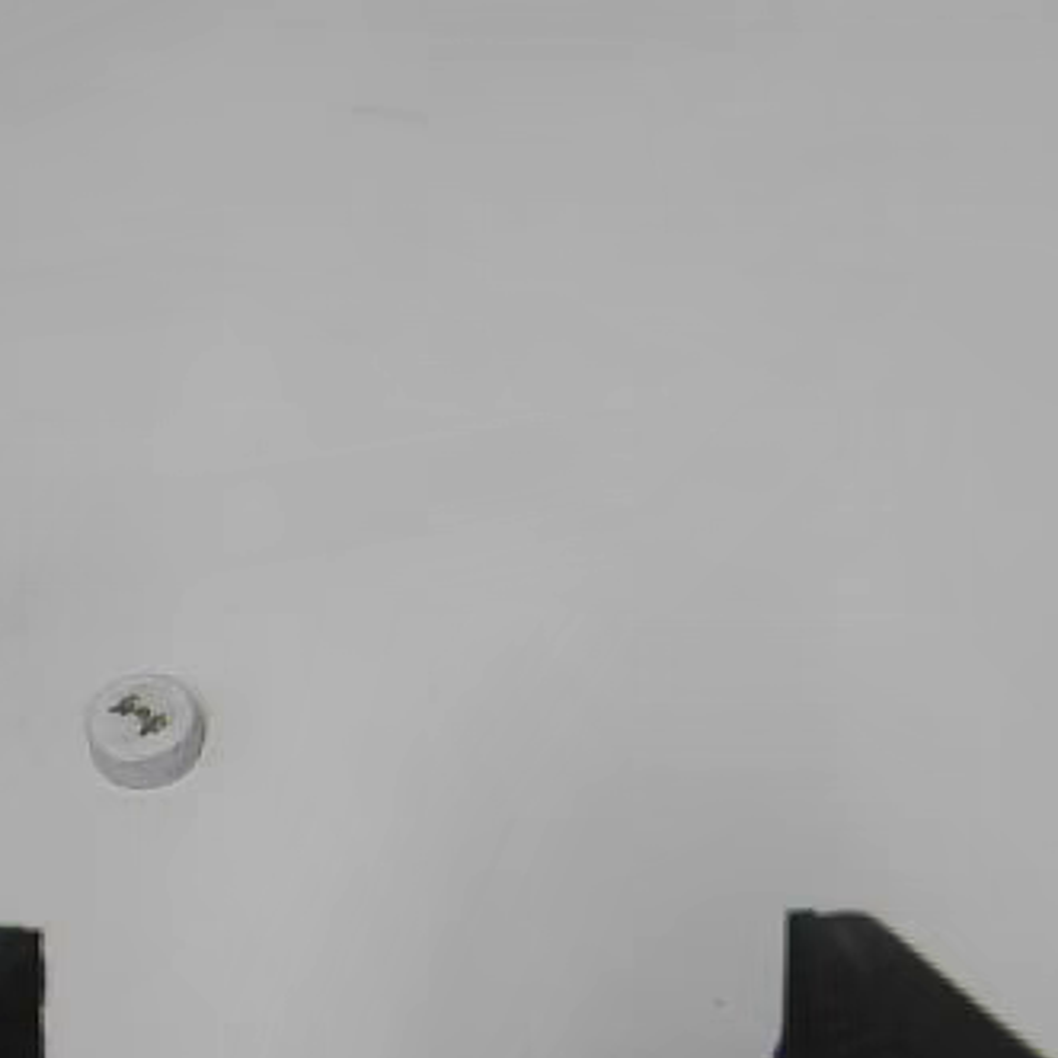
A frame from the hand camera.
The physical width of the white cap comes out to 3.0 centimetres.
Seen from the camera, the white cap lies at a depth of 41.2 centimetres.
